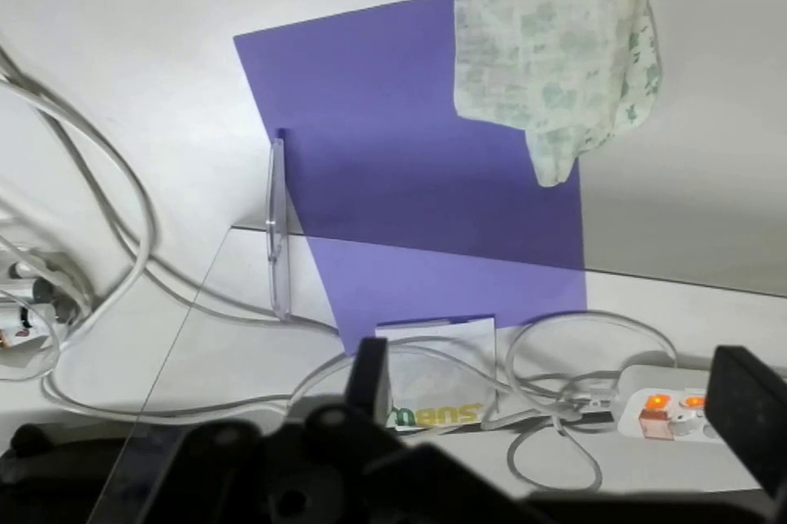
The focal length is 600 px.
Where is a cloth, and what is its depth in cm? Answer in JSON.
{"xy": [557, 62], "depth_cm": 43.8}
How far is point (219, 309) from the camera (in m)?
0.608
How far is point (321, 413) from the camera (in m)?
0.115
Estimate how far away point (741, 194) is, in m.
0.549
